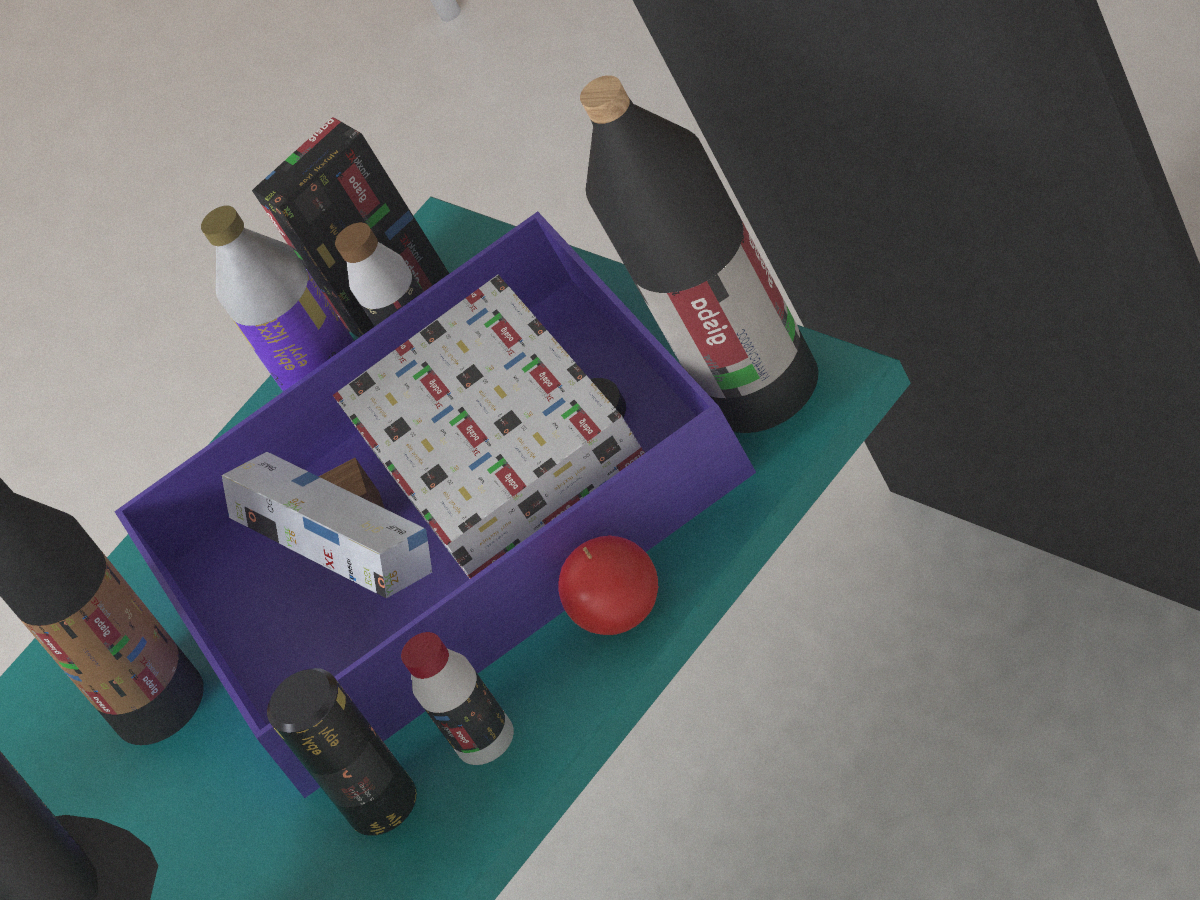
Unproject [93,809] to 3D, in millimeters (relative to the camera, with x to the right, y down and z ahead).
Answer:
(-374, 265, 2398)

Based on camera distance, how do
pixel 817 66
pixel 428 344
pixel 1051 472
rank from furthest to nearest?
pixel 1051 472 → pixel 817 66 → pixel 428 344

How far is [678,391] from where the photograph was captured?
7.911 feet

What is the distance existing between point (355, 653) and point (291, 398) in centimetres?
22.8

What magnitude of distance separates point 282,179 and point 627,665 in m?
0.512

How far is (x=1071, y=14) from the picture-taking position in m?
2.395

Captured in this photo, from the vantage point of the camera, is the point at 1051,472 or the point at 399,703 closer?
the point at 399,703

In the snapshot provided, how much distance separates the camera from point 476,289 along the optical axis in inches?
99.54

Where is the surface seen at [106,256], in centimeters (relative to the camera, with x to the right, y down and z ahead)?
(-62.0, -24.3, 408.6)

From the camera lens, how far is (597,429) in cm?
230.4

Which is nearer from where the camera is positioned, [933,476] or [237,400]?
[933,476]

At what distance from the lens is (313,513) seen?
2369 mm

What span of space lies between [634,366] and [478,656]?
282 millimetres

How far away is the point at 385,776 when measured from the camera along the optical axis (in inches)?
88.06

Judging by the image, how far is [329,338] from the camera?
252.6cm

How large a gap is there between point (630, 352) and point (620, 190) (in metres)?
0.285

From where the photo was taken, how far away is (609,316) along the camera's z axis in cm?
249.7
